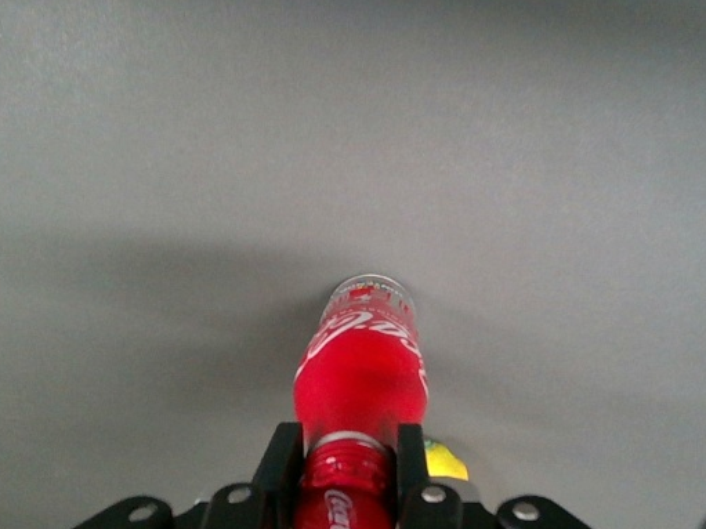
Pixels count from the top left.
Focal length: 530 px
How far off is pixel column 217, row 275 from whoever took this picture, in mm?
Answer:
Roughly 296 mm from the viewpoint.
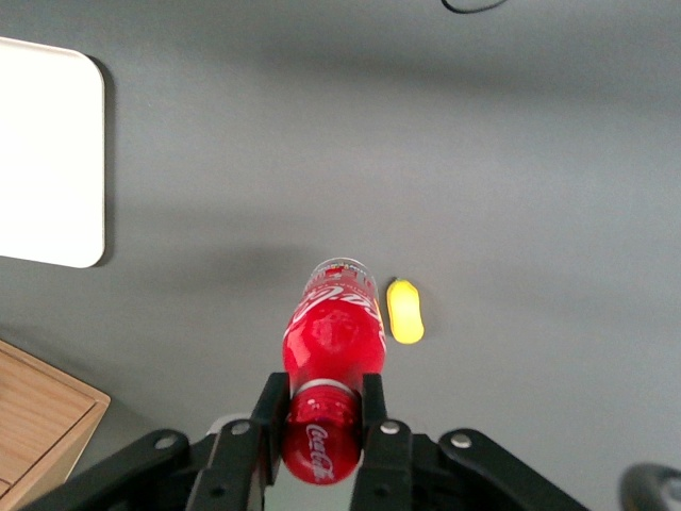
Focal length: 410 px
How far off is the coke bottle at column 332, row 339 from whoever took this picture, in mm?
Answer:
Roughly 164 mm from the viewpoint.
